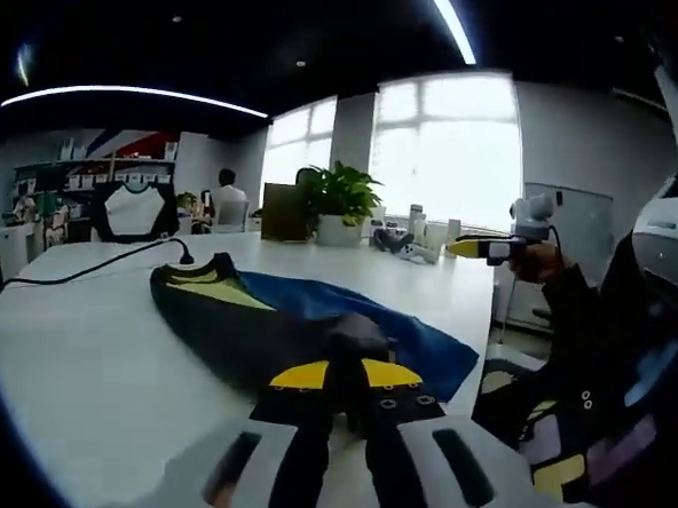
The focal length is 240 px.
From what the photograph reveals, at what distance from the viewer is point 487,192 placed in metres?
1.96

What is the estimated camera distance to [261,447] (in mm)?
48

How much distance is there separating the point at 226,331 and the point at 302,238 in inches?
35.35

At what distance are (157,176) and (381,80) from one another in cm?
439.8

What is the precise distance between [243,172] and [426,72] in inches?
158.75

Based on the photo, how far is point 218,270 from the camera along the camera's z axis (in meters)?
0.41

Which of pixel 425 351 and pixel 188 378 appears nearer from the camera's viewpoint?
pixel 188 378

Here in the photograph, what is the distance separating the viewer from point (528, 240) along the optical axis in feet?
0.96

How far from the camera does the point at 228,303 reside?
0.936 ft

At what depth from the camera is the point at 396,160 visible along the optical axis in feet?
8.42

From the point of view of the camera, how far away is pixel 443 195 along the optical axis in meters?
2.26

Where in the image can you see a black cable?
(91, 269)

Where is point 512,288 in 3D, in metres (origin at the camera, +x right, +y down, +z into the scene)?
(1.577, 0.322, 1.761)

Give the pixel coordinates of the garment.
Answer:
(306, 325)

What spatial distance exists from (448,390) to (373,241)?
92.7 centimetres

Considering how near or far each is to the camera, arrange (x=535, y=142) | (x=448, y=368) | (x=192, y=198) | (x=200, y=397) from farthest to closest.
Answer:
(x=192, y=198) > (x=535, y=142) > (x=448, y=368) > (x=200, y=397)

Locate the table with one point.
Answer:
(88, 371)

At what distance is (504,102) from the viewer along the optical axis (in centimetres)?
164.1

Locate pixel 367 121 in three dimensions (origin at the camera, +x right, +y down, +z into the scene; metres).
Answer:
(0.341, -1.667, 2.693)

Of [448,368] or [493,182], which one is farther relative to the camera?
[493,182]
